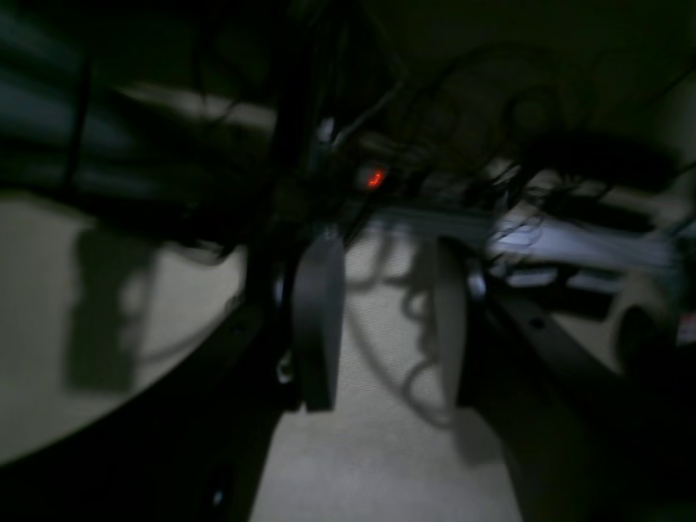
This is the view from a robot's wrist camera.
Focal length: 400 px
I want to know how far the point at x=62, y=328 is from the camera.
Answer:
190 millimetres
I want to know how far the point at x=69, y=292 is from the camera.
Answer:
185 millimetres
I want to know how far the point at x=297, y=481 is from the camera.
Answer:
201 millimetres
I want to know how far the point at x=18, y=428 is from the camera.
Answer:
205 millimetres
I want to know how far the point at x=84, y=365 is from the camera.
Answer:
193 millimetres
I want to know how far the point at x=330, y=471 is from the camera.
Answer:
198 millimetres
